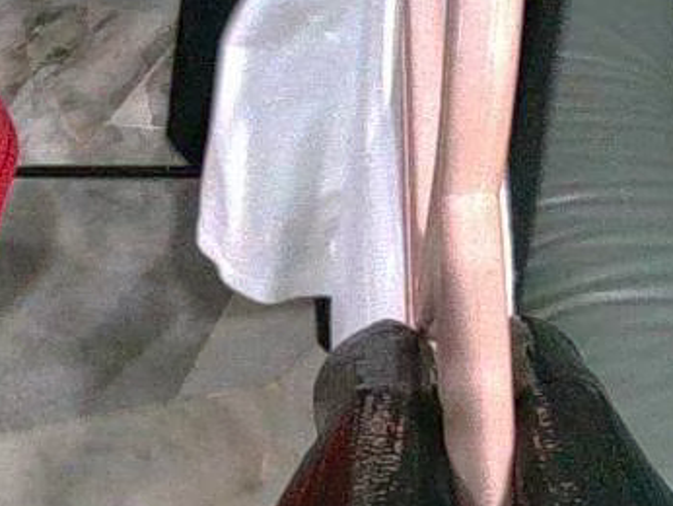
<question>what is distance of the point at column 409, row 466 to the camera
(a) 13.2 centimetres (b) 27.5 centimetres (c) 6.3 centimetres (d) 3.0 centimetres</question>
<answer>c</answer>
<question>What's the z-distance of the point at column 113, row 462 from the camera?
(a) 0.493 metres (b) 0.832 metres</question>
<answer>b</answer>
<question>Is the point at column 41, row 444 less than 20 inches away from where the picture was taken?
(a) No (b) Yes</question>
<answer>a</answer>
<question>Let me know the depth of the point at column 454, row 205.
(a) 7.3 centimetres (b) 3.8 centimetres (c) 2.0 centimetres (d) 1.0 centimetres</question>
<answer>a</answer>
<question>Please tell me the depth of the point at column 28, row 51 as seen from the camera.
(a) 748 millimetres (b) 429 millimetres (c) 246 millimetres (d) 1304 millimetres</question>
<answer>d</answer>
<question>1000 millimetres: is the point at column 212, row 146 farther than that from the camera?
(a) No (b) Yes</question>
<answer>a</answer>
